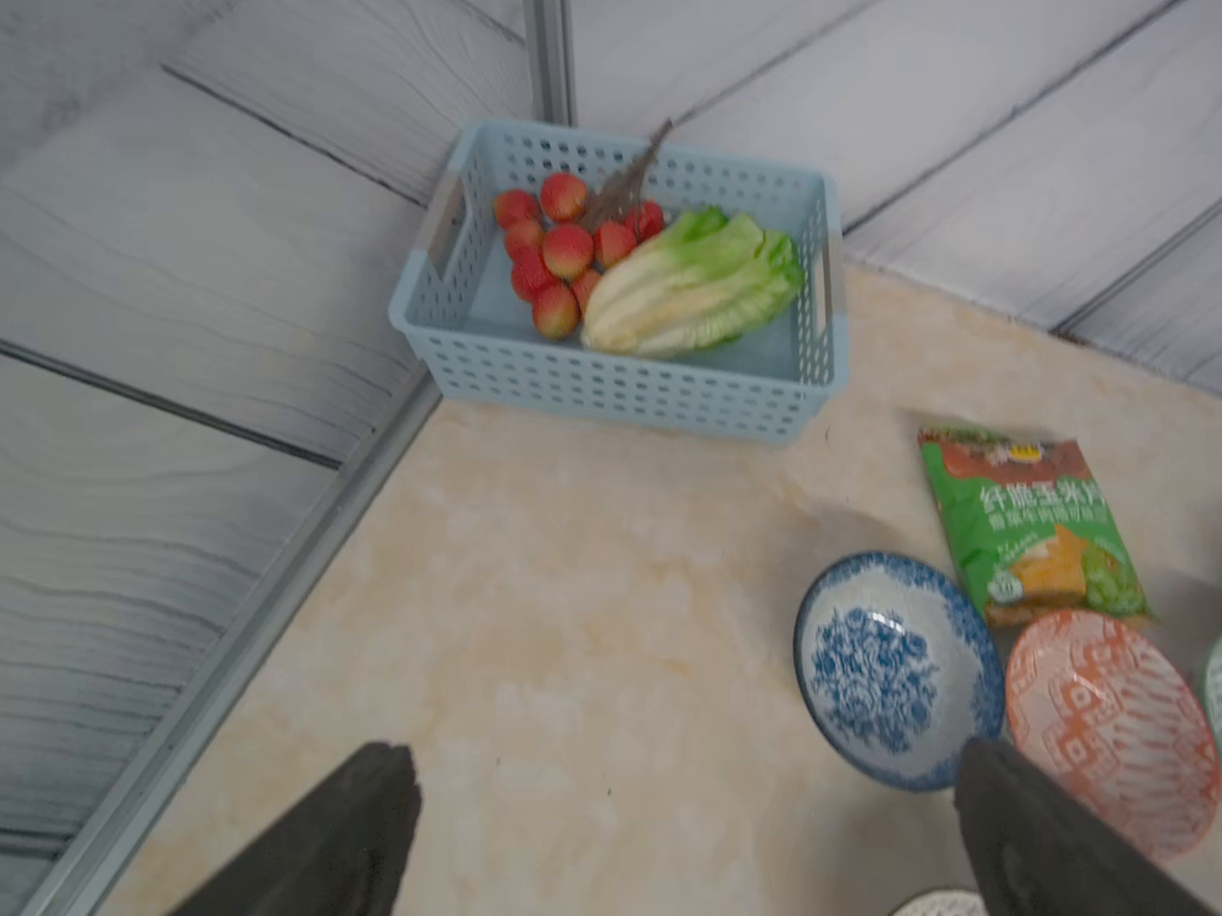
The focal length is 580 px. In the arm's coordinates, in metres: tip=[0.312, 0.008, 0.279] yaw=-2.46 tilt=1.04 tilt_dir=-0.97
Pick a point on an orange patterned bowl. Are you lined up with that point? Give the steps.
Orange patterned bowl: at (1108, 732)
Spot straight below the gripper: (599, 791)
Gap right in the image ≈ 0.301 m
Gap up in the image ≈ 0.027 m
Image right, in the arm's axes = (cos(yaw), sin(yaw)) = (cos(-2.46), sin(-2.46)) = (-0.777, -0.630)
Image up, in the arm's axes = (-sin(yaw), cos(yaw)) = (0.630, -0.777)
Move = gap right · image right + gap up · image up = 0.301 · (-0.777, -0.630) + 0.027 · (0.630, -0.777) = (-0.217, -0.211) m
Target = tip + move = (0.312, 0.008) + (-0.217, -0.211) = (0.095, -0.203) m
Distance to move = √((-0.217)² + (-0.211)²) = 0.303 m
Lined up (within 0.02 m)? 0.303 ≥ 0.02, so no
